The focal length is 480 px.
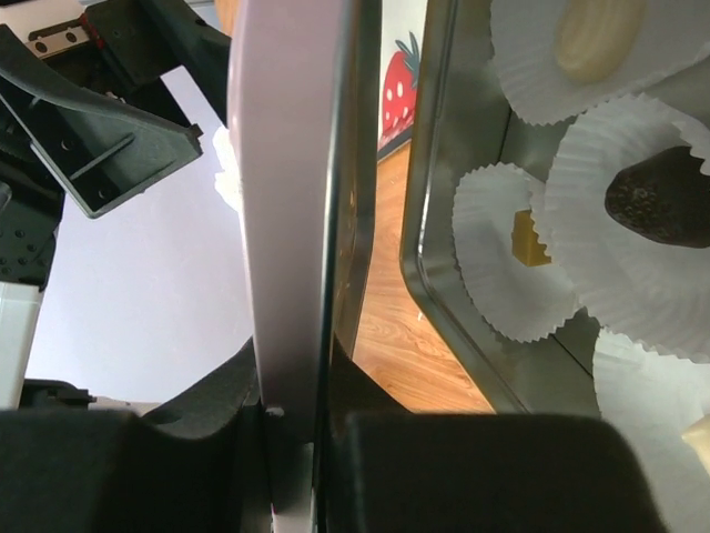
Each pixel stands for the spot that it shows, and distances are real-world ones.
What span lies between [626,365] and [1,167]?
39.0 cm

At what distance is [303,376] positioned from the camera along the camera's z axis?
0.079 meters

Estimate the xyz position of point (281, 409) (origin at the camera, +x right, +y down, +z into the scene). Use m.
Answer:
(-0.013, 0.025, 0.082)

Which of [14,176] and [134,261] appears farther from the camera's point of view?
[134,261]

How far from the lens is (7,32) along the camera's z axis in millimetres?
218

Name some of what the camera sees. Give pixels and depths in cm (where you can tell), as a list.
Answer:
- gold tin [453, 222]
- pink rabbit lid [291, 200]: 6.6 cm

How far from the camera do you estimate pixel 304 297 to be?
0.073m

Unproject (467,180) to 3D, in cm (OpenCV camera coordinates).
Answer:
(5.4, -4.1, 23.5)

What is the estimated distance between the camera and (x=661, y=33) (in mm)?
153

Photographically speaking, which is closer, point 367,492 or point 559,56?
point 367,492

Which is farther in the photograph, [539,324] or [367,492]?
[539,324]

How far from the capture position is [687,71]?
152mm

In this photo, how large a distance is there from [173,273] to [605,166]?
2.699 feet

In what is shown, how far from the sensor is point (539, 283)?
0.738 ft

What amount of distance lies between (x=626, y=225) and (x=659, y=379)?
0.069 m

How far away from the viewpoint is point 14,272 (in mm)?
339

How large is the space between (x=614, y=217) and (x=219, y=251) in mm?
811

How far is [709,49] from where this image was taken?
14.0cm
